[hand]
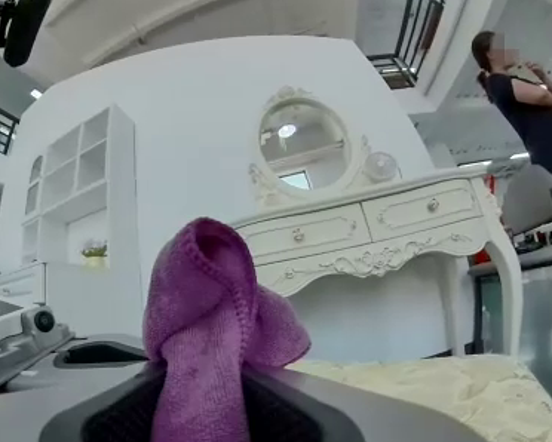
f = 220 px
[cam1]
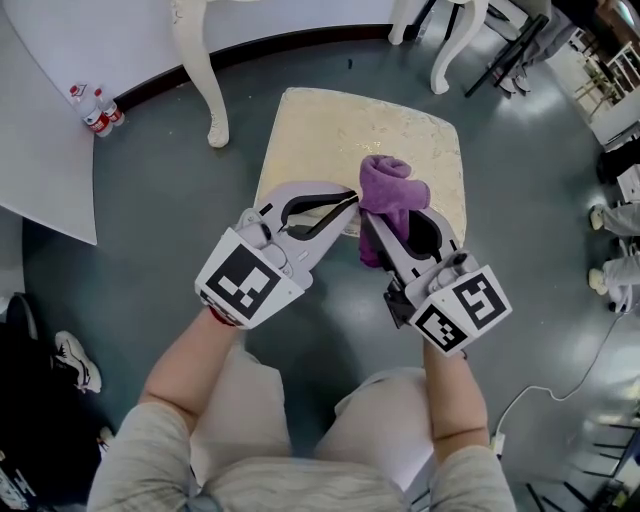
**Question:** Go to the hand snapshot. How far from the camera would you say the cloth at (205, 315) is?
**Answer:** I'd estimate 3.6 in.

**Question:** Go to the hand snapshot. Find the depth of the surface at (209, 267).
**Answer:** It's 3.7 in away.

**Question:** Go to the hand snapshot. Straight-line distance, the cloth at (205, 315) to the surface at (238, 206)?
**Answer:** Roughly 42.0 in.

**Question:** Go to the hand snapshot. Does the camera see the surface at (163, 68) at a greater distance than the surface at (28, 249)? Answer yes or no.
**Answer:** Yes

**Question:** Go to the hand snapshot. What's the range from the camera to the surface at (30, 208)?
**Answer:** It's 40.0 in away.

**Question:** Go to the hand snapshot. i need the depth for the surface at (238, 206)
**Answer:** Estimated at 45.0 in.

